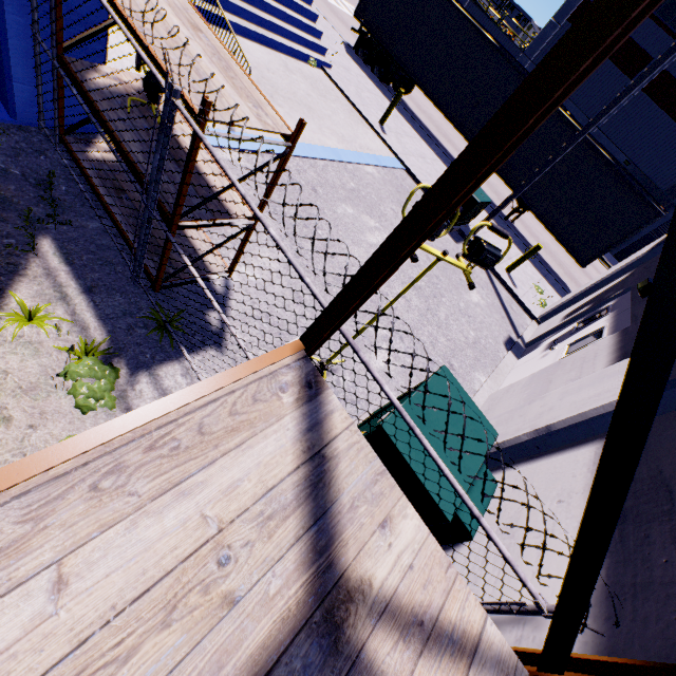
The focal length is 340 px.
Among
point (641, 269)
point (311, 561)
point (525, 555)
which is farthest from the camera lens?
point (641, 269)

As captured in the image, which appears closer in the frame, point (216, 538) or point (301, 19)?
point (216, 538)

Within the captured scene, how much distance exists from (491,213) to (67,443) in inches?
472

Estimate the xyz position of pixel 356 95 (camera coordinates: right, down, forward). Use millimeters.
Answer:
(679, -8909, 12422)

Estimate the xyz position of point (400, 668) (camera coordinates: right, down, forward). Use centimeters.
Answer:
(22, 117, 120)

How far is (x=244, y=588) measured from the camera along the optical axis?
42.5 inches

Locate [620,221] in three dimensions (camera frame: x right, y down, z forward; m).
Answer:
(10.13, -4.18, 12.12)

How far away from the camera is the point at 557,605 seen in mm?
1294

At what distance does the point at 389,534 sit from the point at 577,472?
2133 millimetres

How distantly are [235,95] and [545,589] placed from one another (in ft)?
14.4

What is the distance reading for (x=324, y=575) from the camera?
1.23m

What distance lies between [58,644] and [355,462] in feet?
3.51

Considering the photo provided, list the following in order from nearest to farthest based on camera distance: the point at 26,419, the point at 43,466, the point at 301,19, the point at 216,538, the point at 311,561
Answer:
the point at 43,466, the point at 216,538, the point at 311,561, the point at 26,419, the point at 301,19

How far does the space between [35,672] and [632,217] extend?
16.5 metres

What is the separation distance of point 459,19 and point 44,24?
15.5 meters

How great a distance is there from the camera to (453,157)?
16891 mm

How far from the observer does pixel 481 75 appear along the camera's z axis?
13.4m

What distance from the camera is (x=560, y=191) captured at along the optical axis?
1292 cm

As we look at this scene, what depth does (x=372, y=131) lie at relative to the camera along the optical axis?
11.5m

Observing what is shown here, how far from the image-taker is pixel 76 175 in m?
3.99

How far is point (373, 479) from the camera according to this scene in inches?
61.3

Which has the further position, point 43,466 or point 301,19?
point 301,19

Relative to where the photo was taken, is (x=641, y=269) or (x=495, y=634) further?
(x=641, y=269)
